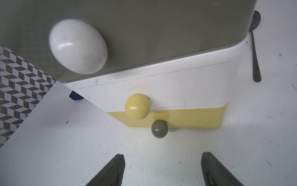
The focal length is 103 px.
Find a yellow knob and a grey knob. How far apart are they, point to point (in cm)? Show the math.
Yellow knob: at (137, 106), depth: about 11.2 cm
Grey knob: at (159, 129), depth: about 16.1 cm
Difference across the image: about 4.5 cm
Depth difference = 16.1 - 11.2 = 4.9 cm
Straight-line distance = sqrt(difference across the image^2 + depth difference^2) = sqrt(4.5^2 + 4.9^2) = 6.7 cm
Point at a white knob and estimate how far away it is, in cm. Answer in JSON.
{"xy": [77, 46], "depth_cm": 5.7}
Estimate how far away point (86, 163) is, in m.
0.230
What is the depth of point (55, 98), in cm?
45.4
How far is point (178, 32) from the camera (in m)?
0.063
